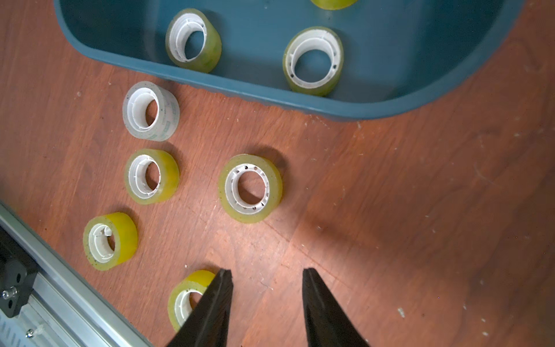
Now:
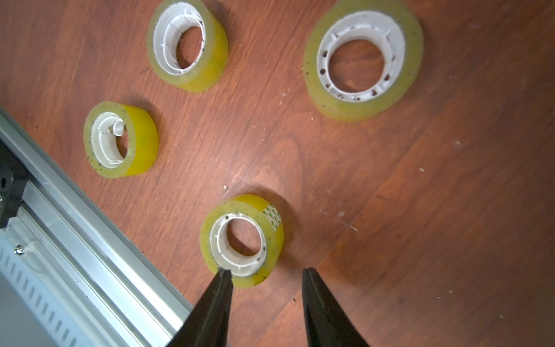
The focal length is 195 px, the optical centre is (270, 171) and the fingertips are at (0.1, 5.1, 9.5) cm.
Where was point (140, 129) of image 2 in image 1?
[123, 231]
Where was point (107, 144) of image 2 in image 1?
[100, 243]
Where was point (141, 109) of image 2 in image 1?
[124, 214]
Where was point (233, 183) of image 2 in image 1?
[191, 262]
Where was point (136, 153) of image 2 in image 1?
[121, 249]
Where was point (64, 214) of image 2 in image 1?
[67, 297]
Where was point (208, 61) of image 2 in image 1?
[165, 186]
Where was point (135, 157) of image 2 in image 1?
[121, 252]
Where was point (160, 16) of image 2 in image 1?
[132, 161]
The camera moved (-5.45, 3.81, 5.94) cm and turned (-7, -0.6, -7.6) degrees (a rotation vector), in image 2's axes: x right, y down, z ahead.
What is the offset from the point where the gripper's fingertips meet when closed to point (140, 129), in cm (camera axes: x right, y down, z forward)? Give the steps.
In image 1: (123, 231)
Lens distortion: small, but non-square pixels can throw off triangulation
Estimated depth ≈ 12.7 cm
Right of the camera = (x - centre x) · depth / focal length = (140 - 270) · 12.7 / 195 = -8.5 cm
Down from the camera = (y - centre y) · depth / focal length = (129 - 171) · 12.7 / 195 = -2.7 cm
From the fingertips = (right, down, depth) - fingertips = (-8.5, -2.7, 12.7) - (0.1, 5.1, 9.5) = (-8.6, -7.8, 3.2) cm
Between the fingers? no
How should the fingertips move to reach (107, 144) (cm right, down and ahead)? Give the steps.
In image 1: (100, 243)
Lens distortion: small, but non-square pixels can throw off triangulation
Estimated depth ≈ 14.1 cm
Right of the camera ≈ -11.8 cm
Down from the camera ≈ -1.8 cm
From the fingertips = (right, down, depth) - fingertips = (-11.8, -1.8, 14.1) - (0.1, 5.1, 9.5) = (-11.9, -6.9, 4.6) cm
Between the fingers? no
